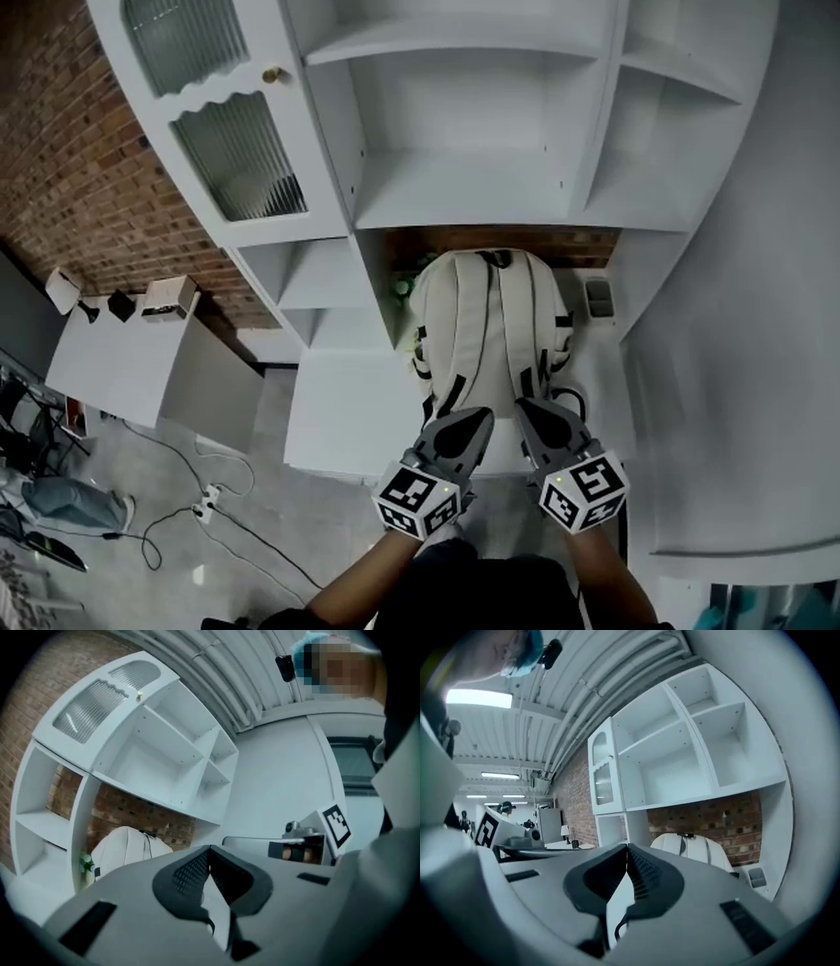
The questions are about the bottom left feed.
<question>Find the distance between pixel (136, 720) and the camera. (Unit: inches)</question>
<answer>13.0 inches.</answer>
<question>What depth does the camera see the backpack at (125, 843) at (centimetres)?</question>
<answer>24.4 centimetres.</answer>
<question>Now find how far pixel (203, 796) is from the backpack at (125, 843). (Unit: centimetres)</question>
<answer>65.0 centimetres.</answer>
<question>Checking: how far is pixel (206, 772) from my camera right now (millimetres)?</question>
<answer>676 millimetres.</answer>
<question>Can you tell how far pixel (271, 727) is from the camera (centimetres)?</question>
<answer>104.6 centimetres.</answer>
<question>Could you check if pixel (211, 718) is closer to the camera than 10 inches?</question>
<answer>No.</answer>
